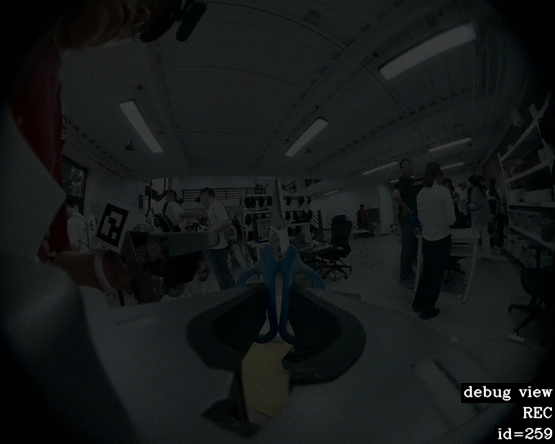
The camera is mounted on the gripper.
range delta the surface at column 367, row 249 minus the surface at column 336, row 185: -1.4 metres.
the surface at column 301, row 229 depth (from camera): 3.6 metres.
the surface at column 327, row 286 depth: 1.8 metres.
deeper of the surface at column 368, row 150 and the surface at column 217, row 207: The surface at column 368, row 150.
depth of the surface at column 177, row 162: 2.5 metres.
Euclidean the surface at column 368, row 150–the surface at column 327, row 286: 3.5 metres.
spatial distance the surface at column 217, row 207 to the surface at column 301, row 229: 2.5 metres.
